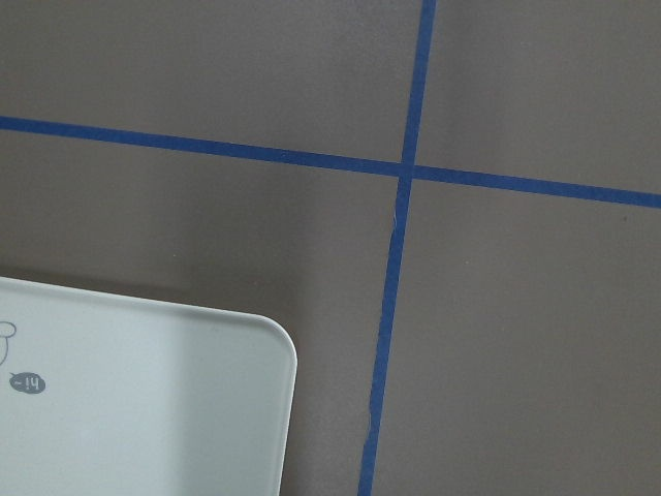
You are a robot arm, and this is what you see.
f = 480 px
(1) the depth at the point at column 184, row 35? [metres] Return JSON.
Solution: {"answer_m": 0.360}
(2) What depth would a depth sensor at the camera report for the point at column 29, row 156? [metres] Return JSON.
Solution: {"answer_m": 0.365}
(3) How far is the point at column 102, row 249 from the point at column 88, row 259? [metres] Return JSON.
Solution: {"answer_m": 0.014}
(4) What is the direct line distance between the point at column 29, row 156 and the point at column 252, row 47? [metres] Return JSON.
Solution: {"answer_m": 0.191}
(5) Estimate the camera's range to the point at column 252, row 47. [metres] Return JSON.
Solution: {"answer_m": 0.358}
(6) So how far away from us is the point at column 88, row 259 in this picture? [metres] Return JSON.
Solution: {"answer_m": 0.364}
